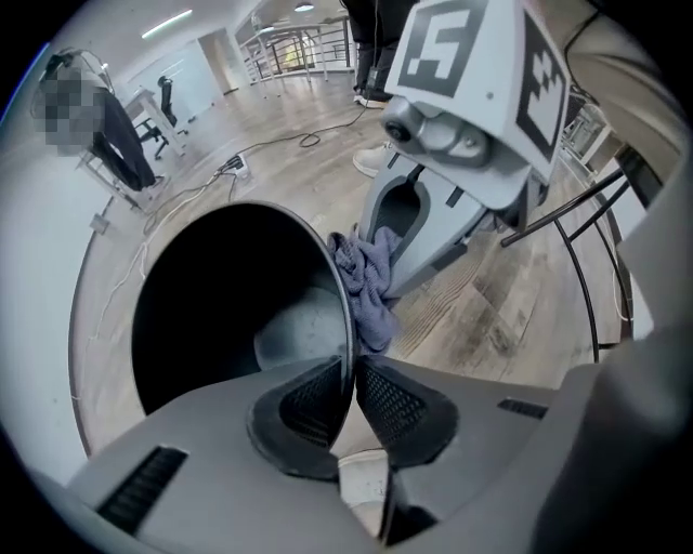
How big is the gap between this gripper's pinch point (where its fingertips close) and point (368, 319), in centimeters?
2.5

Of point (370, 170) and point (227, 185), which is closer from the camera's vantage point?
point (370, 170)

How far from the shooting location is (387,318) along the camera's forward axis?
0.13m

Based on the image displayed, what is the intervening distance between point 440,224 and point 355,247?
64 millimetres

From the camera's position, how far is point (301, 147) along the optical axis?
1.880 feet

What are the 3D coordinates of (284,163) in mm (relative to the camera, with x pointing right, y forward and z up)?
(-247, 541, 441)

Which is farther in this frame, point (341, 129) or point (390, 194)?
point (341, 129)

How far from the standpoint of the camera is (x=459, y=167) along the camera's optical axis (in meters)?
0.07

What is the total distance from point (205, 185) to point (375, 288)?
3.109ft

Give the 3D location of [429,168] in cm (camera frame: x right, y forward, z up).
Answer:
(5.2, 8.6, 6.9)

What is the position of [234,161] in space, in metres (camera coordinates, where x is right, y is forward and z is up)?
(-0.500, 0.549, 0.510)

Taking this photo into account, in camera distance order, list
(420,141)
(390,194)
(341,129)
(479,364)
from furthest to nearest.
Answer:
(341,129) → (479,364) → (390,194) → (420,141)

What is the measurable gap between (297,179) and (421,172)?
1.740 feet

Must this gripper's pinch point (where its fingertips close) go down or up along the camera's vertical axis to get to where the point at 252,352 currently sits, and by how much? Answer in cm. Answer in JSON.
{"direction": "down", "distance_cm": 4.3}

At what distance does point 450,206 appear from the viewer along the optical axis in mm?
77

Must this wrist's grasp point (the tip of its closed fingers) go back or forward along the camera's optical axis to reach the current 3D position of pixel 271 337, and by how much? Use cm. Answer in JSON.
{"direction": "forward", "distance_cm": 7.7}

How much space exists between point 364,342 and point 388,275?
6.3 centimetres

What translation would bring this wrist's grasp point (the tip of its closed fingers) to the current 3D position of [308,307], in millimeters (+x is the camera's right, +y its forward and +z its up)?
(-53, 73, 18)

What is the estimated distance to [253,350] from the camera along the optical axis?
0.595 feet

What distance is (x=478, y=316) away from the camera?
0.30 m

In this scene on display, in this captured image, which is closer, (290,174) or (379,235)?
(379,235)

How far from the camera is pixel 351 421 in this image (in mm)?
250

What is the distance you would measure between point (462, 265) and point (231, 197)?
785 mm

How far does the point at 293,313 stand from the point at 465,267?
38.7cm

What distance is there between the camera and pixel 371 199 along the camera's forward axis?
5.27 inches

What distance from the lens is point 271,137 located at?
65.4 centimetres

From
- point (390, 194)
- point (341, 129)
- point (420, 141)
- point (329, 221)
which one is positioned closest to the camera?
point (420, 141)
